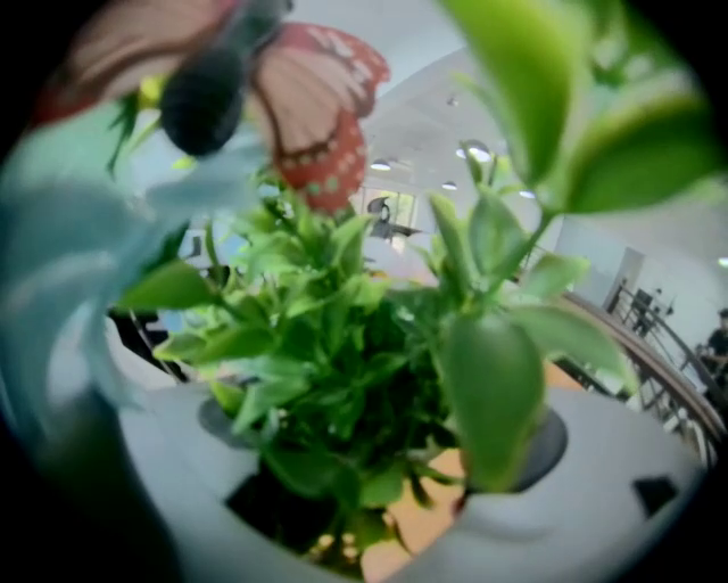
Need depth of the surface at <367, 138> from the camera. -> It's roughly 4.17 metres from the lens.
